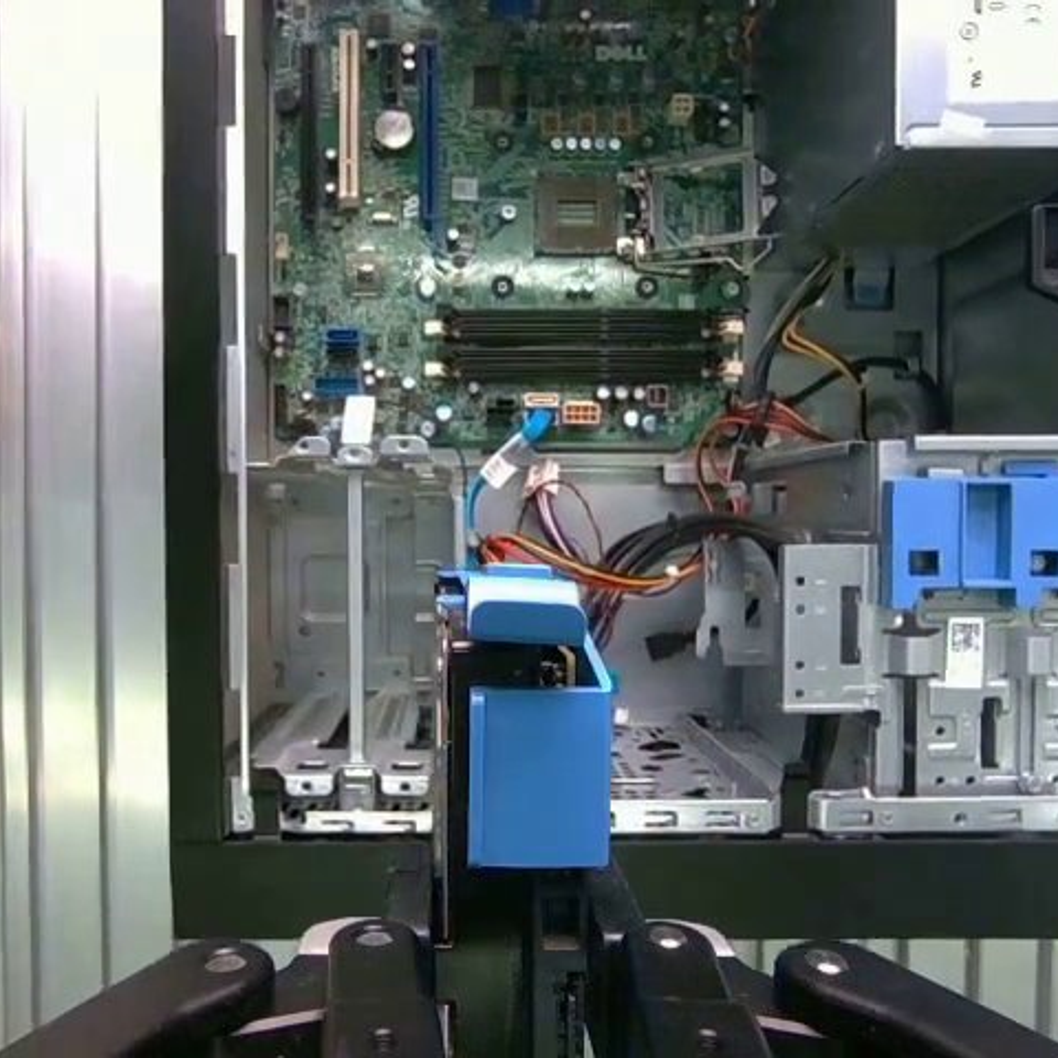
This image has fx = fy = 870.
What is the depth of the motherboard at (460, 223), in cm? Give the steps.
True size ≈ 24.3 cm
Edges: (274, 223), (757, 223)
Size in the image = 757 - 274 = 483 px
Distance from the camera = focal length × true size / size in the image = 870 × 24.3 / 483 = 43.8 cm
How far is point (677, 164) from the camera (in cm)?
43.8
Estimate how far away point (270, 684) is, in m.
0.45
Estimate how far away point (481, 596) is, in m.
0.12
